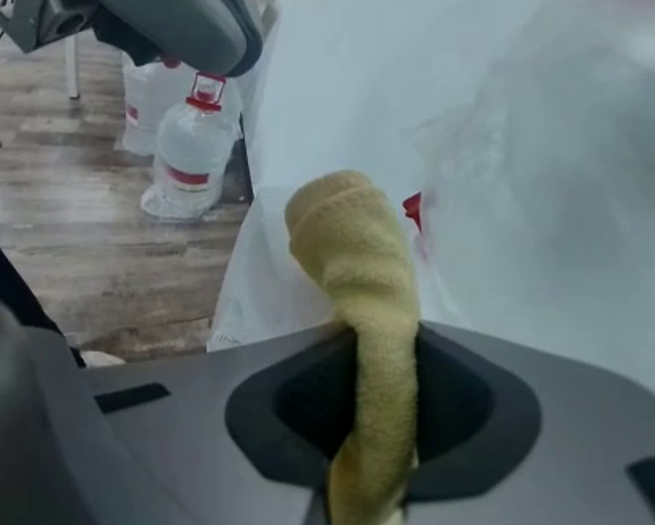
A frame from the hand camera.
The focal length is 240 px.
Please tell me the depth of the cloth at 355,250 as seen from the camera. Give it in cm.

9.7 cm

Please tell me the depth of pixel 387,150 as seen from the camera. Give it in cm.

38.7 cm

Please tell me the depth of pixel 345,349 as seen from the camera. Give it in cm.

9.1 cm

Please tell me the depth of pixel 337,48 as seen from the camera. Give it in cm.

48.0 cm

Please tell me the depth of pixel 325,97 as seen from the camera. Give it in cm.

54.1 cm

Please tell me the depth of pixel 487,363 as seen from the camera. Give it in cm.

6.5 cm

